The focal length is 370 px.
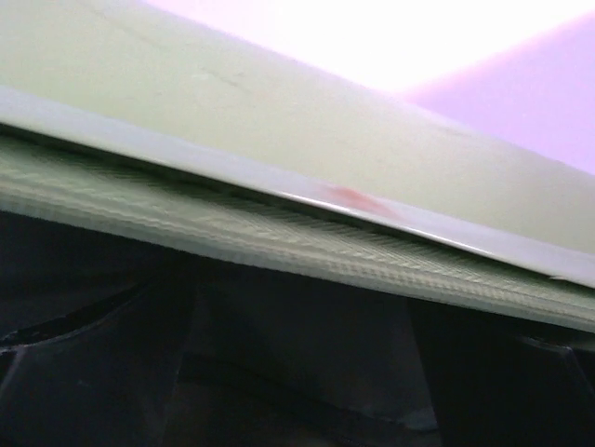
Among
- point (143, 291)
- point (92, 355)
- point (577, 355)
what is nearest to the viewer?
point (577, 355)

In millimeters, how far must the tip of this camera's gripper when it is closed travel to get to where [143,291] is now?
63

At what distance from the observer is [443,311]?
10.6 cm

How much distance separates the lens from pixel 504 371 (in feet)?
0.246

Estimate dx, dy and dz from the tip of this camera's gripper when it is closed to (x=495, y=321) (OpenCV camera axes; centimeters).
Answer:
(4.5, 0.7, -6.8)

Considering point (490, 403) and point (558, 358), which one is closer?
point (558, 358)

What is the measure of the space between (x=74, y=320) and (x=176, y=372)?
0.167ft

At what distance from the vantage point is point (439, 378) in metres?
0.110

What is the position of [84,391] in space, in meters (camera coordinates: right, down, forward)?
(-0.044, 0.036, 0.073)

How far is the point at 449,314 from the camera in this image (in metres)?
0.102

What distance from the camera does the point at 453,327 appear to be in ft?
0.327

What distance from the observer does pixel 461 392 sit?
0.095 meters

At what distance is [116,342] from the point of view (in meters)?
0.085

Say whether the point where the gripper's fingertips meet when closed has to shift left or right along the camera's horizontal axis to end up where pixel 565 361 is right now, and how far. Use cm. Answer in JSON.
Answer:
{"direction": "right", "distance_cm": 4.4}

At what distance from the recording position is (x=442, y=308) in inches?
4.25

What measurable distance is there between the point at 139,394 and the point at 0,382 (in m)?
0.049

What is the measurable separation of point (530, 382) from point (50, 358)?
8.7cm

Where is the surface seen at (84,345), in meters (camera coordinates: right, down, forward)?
(-0.044, 0.026, 0.073)

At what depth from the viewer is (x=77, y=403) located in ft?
0.232

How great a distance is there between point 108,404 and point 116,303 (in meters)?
0.025

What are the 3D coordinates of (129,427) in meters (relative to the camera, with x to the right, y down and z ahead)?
(-0.044, 0.054, 0.091)

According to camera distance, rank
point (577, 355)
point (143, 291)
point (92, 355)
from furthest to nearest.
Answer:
point (143, 291), point (92, 355), point (577, 355)

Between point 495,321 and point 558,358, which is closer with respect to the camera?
point 558,358

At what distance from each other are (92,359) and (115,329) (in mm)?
10

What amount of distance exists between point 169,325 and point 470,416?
3.61 inches

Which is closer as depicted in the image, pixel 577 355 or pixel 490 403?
pixel 577 355
